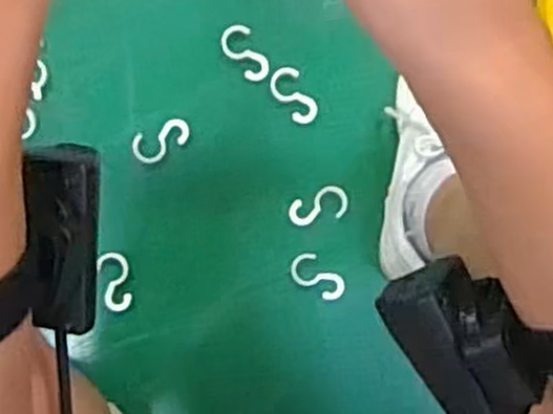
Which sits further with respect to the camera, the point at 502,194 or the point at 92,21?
the point at 92,21

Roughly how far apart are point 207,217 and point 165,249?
0.055 metres

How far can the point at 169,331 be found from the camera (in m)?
0.869

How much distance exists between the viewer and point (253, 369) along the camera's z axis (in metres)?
0.883

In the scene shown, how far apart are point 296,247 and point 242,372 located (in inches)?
5.74

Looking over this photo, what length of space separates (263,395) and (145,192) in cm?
25.0

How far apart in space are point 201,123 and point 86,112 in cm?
11.8

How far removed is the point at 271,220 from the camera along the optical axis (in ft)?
2.859

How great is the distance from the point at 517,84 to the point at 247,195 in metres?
0.638

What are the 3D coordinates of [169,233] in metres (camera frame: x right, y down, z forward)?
(-0.111, 0.027, 0.865)

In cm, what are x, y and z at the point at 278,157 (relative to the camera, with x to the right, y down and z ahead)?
(0.2, -5.0, 86.1)

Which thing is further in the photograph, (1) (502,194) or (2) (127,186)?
(2) (127,186)

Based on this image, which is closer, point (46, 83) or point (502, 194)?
point (502, 194)

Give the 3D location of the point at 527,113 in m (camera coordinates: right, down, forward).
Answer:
(0.070, -0.026, 0.240)

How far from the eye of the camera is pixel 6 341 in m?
0.275

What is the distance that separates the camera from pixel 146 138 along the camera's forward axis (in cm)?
85.4

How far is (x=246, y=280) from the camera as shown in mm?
876

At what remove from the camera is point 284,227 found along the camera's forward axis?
87.1cm

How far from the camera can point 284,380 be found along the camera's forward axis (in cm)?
88.5

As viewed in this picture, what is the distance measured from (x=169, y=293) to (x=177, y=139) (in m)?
0.160

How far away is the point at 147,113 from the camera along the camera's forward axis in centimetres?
85.8
